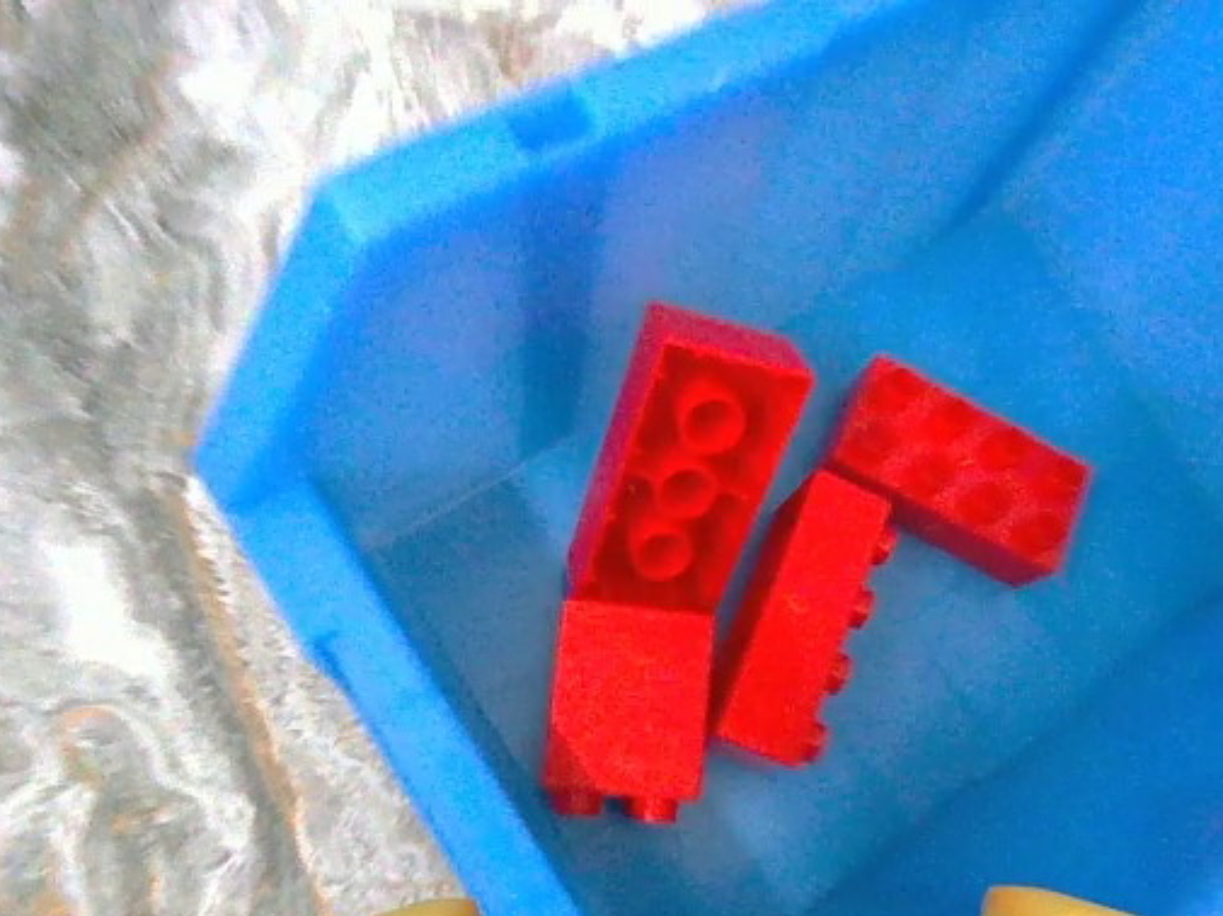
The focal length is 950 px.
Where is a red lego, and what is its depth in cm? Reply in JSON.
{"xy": [977, 485], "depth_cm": 23.4}
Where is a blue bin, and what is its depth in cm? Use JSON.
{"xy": [1187, 236], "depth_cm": 23.1}
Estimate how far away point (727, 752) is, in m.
0.225
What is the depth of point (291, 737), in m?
0.207
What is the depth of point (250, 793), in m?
0.203
